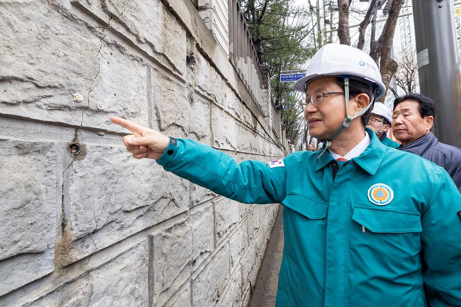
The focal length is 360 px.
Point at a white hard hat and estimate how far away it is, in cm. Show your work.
Pixel: (343, 66)
Endpoints: (309, 64), (378, 71)
Apparent size = sqrt((378 - 309)^2 + (71 - 64)^2) = 69 px
Real size: about 22.2 cm
Distance = focal length * real size / apparent size = 360 * 22.2 / 69 = 115.8 cm
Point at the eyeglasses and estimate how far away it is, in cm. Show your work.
Pixel: (319, 97)
Endpoints: (300, 104), (343, 91)
Apparent size = sqrt((343 - 300)^2 + (104 - 91)^2) = 45 px
Real size: about 14.3 cm
Distance = focal length * real size / apparent size = 360 * 14.3 / 45 = 114.4 cm
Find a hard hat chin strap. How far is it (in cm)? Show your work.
Pixel: (345, 120)
Endpoints: (319, 158), (373, 92)
Apparent size = sqrt((373 - 319)^2 + (158 - 92)^2) = 85 px
Real size: about 26.7 cm
Distance = focal length * real size / apparent size = 360 * 26.7 / 85 = 113.1 cm
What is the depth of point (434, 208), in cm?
99.7
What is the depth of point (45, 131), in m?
0.72
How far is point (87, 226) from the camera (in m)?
0.78
